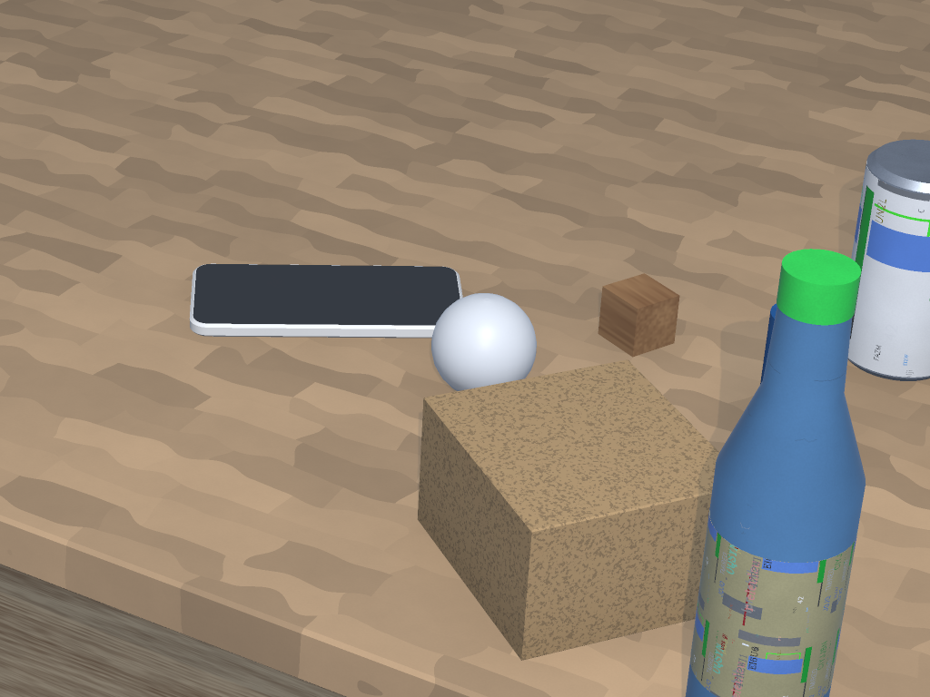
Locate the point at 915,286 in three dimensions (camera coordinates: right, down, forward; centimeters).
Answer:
(24.5, -3.4, 118.1)

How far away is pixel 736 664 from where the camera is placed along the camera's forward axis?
885 millimetres

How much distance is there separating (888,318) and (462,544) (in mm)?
312

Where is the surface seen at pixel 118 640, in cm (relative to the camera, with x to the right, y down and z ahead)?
(-33.2, 28.0, 207.9)

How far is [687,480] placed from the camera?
0.983 m

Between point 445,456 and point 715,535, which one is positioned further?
point 445,456

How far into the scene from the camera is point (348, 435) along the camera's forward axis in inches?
44.72

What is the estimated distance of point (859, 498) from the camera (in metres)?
0.857

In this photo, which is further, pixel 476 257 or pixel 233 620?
pixel 476 257

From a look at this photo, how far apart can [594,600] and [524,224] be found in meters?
0.430

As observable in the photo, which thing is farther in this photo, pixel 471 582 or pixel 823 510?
pixel 471 582

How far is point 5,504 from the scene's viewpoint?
1.064m

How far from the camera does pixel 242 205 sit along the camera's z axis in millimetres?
1365

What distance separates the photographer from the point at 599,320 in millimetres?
1240

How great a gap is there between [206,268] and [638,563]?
0.400 meters

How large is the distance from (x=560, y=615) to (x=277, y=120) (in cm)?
60.3

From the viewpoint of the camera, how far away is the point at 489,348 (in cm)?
114.0
